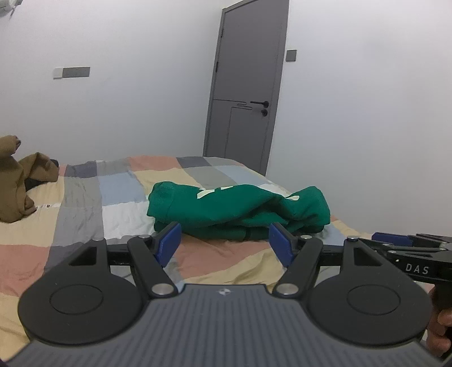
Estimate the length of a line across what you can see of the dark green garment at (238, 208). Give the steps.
Physical size ≈ 14.4 cm
Endpoints: (237, 240), (239, 185)
Size in pixels = √((239 - 237)² + (240 - 185)²) = 55 px
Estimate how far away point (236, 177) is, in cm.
94.9
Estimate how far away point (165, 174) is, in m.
0.883
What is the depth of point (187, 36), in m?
1.764
